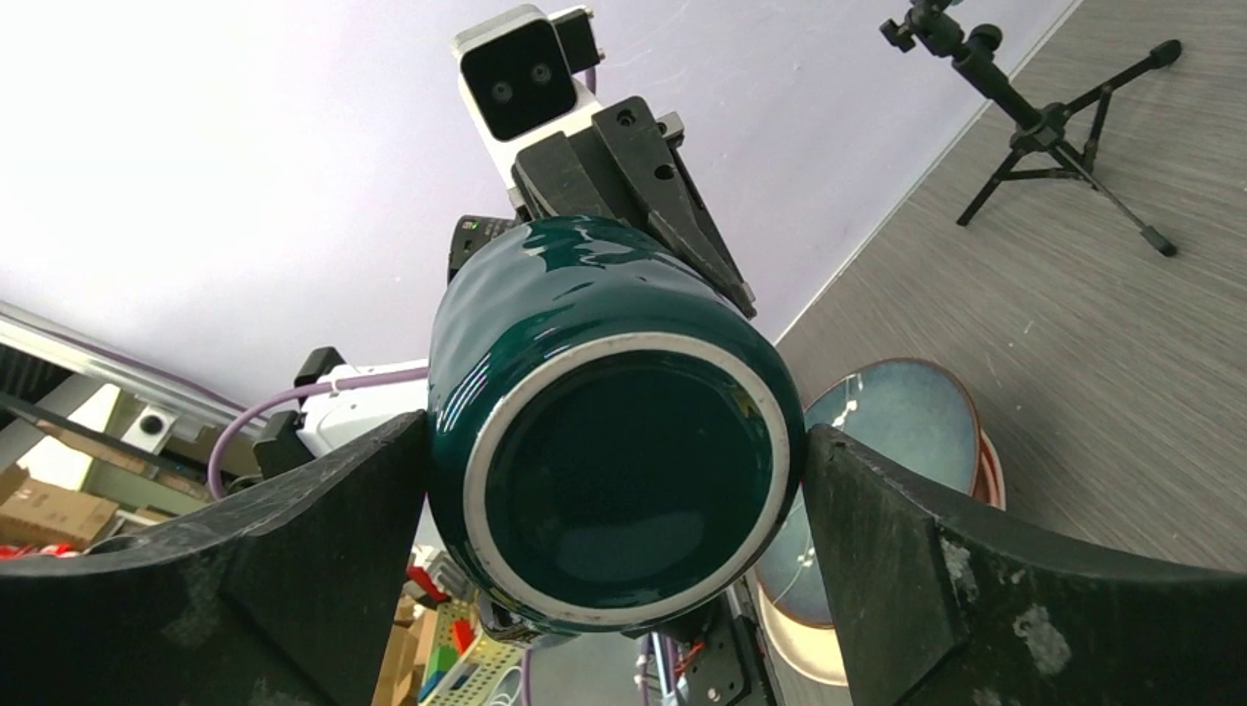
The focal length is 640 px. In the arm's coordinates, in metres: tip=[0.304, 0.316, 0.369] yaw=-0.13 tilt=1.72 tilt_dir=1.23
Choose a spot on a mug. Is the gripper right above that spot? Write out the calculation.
Mug: pixel (616, 437)
Going straight down, the gripper lands: below the image
Gap right in the image: about 0.012 m
Gap up in the image: about -0.019 m, ignoring height (the point only appears above the landing spot because of the viewpoint)
Image right, in the arm's axes = (cos(yaw), sin(yaw)) = (cos(-0.13), sin(-0.13)) = (0.992, -0.130)
Image up, in the arm's axes = (-sin(yaw), cos(yaw)) = (0.130, 0.992)
Move = gap right * image right + gap up * image up = 0.012 * (0.992, -0.130) + (-0.019) * (0.130, 0.992) = (0.009, -0.020) m
Target = tip + move = (0.304, 0.316) + (0.009, -0.020) = (0.313, 0.296) m
Length of the move = sqrt(0.009^2 + (-0.020)^2) = 0.022 m
Lined up (within 0.02 m)? 0.022 >= 0.02, so no
